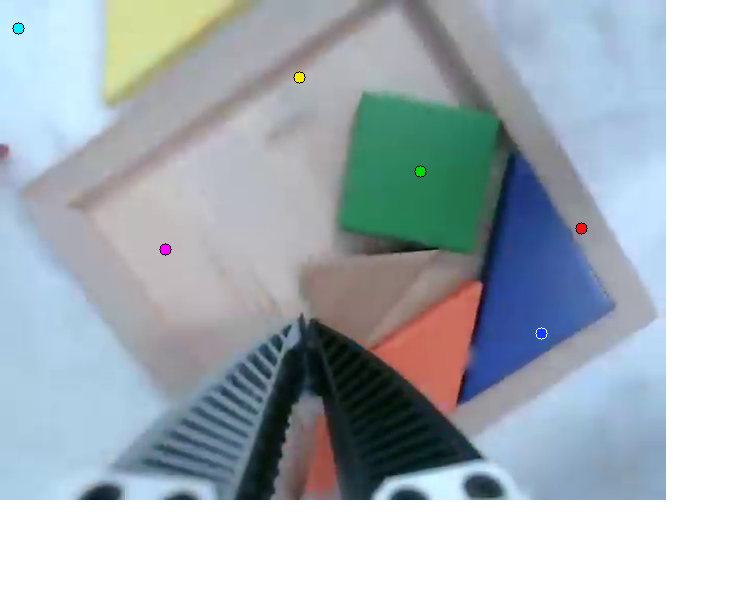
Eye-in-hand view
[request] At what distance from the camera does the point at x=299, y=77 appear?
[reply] ~12.3 centimeters
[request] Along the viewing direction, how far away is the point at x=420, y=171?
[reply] ~11.9 centimeters
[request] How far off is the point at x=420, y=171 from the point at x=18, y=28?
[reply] ~11.0 centimeters
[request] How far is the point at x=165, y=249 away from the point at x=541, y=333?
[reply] ~10.1 centimeters
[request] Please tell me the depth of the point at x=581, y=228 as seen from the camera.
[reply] ~12.2 centimeters
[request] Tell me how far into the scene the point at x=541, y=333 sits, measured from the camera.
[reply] ~12.3 centimeters
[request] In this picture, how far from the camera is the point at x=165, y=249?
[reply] ~12.4 centimeters
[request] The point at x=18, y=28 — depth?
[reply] ~12.1 centimeters
